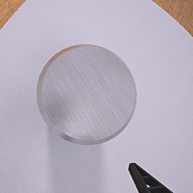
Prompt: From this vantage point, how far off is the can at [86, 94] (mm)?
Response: 105 mm

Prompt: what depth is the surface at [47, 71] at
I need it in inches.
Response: 4 in

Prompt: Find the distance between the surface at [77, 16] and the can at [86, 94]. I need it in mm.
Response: 177 mm

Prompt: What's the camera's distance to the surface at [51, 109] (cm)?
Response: 10 cm

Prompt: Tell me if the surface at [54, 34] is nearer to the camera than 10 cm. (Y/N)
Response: N

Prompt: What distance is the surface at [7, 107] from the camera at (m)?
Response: 0.19 m

